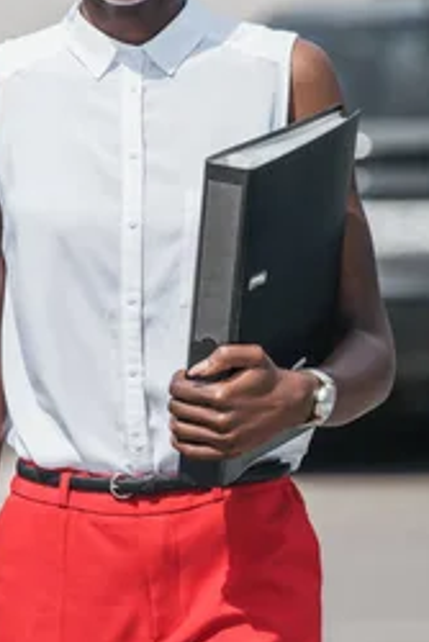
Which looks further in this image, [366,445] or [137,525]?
[366,445]

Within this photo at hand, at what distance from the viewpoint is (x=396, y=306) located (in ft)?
56.1

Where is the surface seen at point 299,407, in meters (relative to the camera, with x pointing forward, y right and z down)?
(5.53, 0.08, 0.09)

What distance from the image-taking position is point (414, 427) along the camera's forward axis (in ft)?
67.0

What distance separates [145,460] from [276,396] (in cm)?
26

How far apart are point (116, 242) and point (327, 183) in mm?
227

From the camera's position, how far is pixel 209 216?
5.38 m

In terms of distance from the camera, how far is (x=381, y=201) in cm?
1714

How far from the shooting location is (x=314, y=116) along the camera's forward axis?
18.8 ft

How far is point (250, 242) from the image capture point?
5.37 m

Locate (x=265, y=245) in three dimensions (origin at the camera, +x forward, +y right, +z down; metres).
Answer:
(5.43, 0.05, -0.07)

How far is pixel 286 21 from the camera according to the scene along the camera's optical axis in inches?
758

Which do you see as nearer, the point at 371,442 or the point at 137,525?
the point at 137,525

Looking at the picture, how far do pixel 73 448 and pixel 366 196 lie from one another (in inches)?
453

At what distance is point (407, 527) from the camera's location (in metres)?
16.3

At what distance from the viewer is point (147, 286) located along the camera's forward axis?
18.7ft

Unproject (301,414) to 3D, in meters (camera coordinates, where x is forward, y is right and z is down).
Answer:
(5.55, 0.09, 0.09)

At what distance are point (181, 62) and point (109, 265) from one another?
0.80 ft

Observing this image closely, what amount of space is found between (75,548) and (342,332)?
48 cm

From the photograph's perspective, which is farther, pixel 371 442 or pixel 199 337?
pixel 371 442

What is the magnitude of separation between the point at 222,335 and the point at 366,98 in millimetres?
12739
